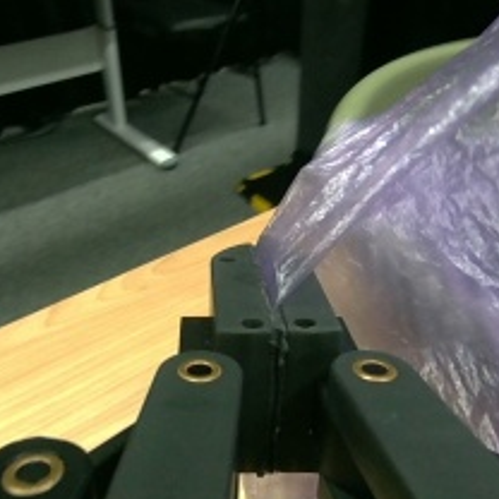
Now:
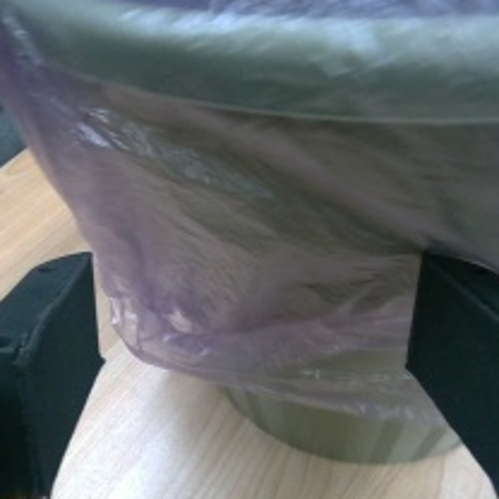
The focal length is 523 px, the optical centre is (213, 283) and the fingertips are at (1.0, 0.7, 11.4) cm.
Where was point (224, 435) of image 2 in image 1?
out of view
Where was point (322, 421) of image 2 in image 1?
out of view
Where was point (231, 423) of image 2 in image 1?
out of view
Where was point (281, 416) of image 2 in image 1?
out of view
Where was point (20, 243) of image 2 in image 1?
[152, 350]
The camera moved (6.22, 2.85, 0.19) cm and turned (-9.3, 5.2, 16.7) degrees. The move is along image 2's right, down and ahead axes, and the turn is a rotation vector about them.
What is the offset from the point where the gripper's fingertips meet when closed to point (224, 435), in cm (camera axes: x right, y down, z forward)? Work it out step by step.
In image 1: out of view, so can't triangulate
Depth by eye ≈ 24.0 cm
Right of the camera = (x - centre x) × depth / focal length = (224 - 213) × 24.0 / 523 = 0.5 cm
Down from the camera = (y - centre y) × depth / focal length = (435 - 283) × 24.0 / 523 = 7.0 cm
Offset = (right, down, depth) - fingertips = (0.5, 7.0, 24.0) - (1.0, 0.7, 11.4) = (-0.5, 6.3, 12.6) cm
Would closing now pinch that exact spot? no
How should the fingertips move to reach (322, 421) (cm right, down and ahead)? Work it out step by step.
In image 1: out of view, so can't triangulate
Depth by eye ≈ 20.8 cm
Right of the camera = (x - centre x) × depth / focal length = (322 - 213) × 20.8 / 523 = 4.3 cm
Down from the camera = (y - centre y) × depth / focal length = (421 - 283) × 20.8 / 523 = 5.5 cm
Offset = (right, down, depth) - fingertips = (4.3, 5.5, 20.8) - (1.0, 0.7, 11.4) = (3.3, 4.8, 9.4) cm
Would closing now pinch that exact spot? no
